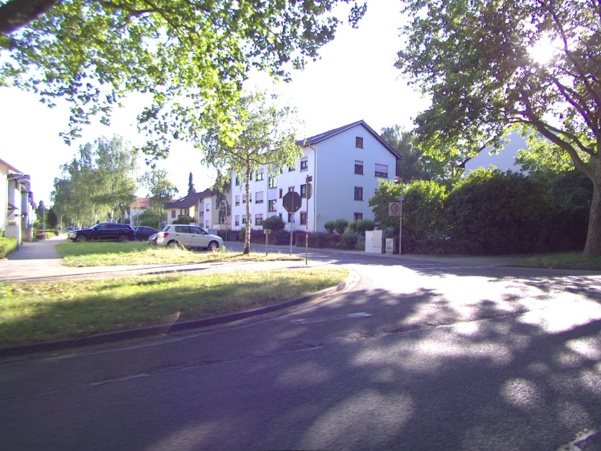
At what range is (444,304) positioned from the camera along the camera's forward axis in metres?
7.18

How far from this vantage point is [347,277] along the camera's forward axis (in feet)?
33.2

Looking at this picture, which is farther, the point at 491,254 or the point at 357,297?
the point at 491,254

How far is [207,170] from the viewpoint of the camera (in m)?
17.2

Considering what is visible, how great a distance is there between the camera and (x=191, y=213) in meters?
75.3

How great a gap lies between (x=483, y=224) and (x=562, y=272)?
965cm

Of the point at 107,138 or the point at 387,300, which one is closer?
the point at 387,300

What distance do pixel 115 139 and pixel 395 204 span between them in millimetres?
42360

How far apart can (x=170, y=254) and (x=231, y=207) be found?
40.1m

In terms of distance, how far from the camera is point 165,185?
2835 centimetres

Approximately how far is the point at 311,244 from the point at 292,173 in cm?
1337

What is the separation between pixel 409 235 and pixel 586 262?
350 inches

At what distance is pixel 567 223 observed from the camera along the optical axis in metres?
27.7

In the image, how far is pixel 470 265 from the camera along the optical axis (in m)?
15.6

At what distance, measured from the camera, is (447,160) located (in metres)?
49.6

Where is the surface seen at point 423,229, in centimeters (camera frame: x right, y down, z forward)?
(883, 27, 2665)

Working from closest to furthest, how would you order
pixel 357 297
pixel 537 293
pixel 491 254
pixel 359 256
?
1. pixel 357 297
2. pixel 537 293
3. pixel 359 256
4. pixel 491 254

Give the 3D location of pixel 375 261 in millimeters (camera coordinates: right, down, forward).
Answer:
(3474, 1602, 17178)

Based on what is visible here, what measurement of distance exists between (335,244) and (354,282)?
18405 mm

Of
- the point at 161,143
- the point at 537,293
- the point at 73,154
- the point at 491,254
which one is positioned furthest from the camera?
the point at 73,154

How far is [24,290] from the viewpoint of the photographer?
6638mm

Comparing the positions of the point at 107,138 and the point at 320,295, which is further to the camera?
the point at 107,138

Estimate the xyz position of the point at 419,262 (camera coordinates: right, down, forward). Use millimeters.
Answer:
(5410, 1634, 16953)
